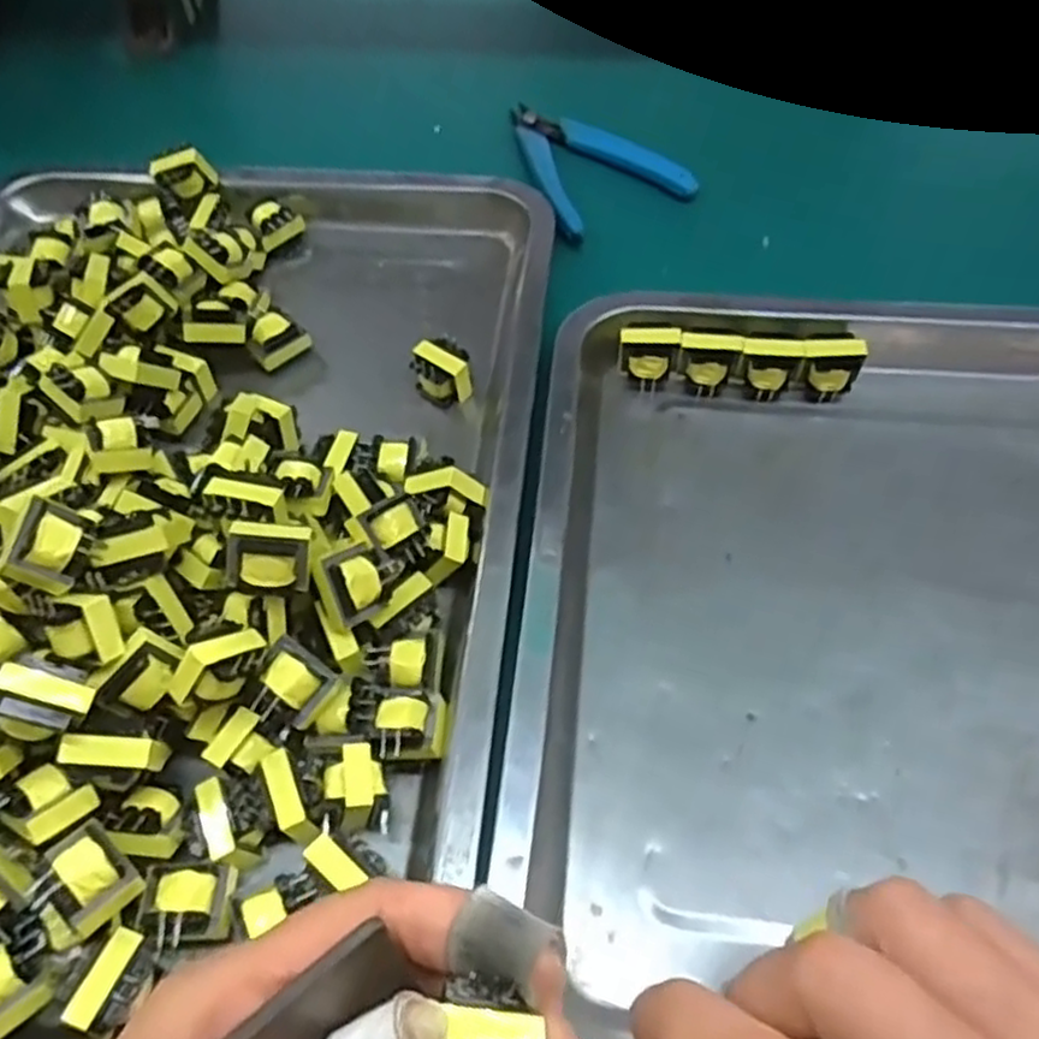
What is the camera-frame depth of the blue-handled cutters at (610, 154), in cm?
44.4
